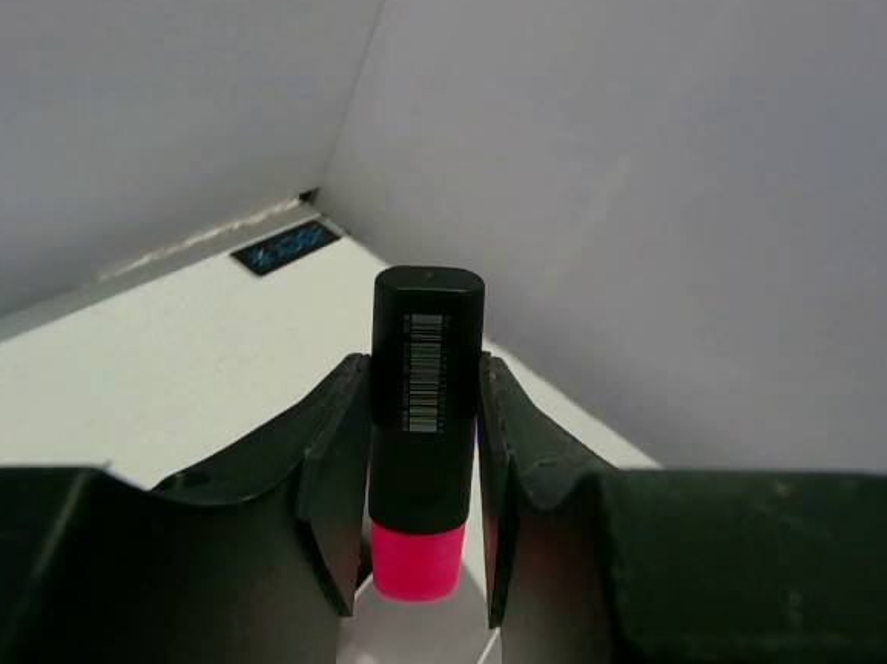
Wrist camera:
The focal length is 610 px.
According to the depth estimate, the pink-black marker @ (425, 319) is 130 millimetres from the camera.
